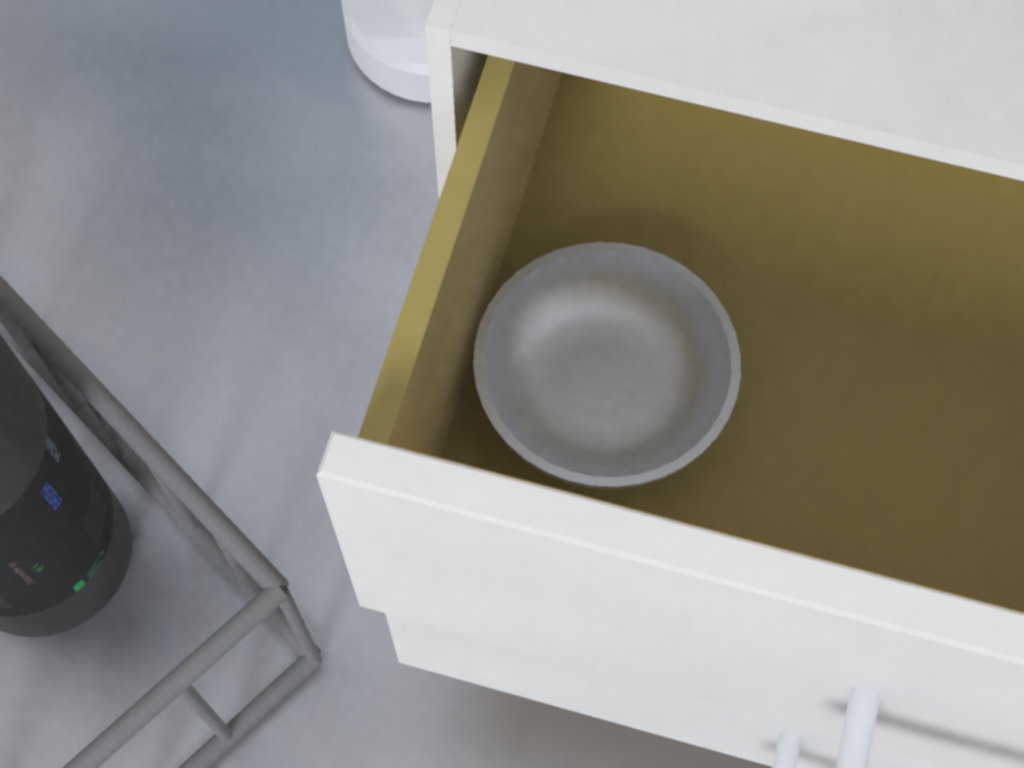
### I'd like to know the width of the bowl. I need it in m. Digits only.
0.084

